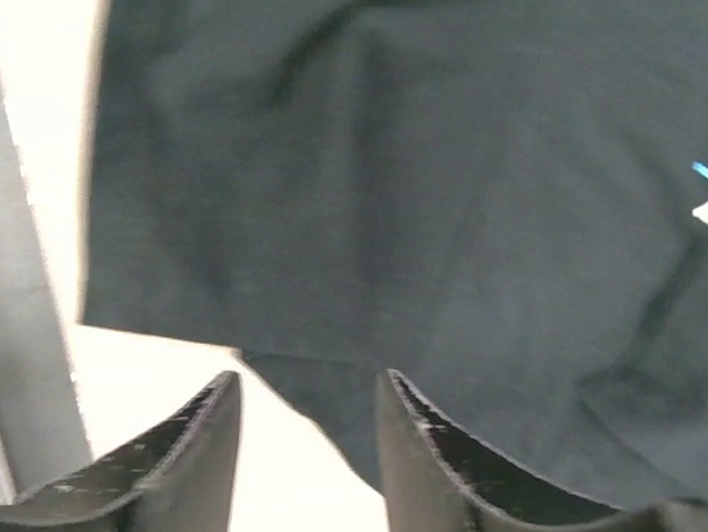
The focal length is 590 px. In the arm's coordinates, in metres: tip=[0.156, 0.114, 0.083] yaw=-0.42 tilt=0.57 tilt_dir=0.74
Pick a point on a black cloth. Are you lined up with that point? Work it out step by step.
Black cloth: pixel (407, 156)
Going straight down, the gripper lands at: (257, 287)
Gap right in the image ≈ 0.056 m
Gap up in the image ≈ 0.048 m
Image right, in the arm's axes = (cos(yaw), sin(yaw)) = (cos(-0.42), sin(-0.42)) = (0.913, -0.408)
Image up, in the arm's axes = (-sin(yaw), cos(yaw)) = (0.408, 0.913)
Move = gap right × image right + gap up × image up = 0.056 × (0.913, -0.408) + 0.048 × (0.408, 0.913) = (0.071, 0.021) m
New position = tip + move = (0.156, 0.114) + (0.071, 0.021) = (0.227, 0.135) m
Distance to move = √(0.071² + 0.021²) = 0.074 m
Lined up (within 0.02 m)? 0.074 ≥ 0.02, so no
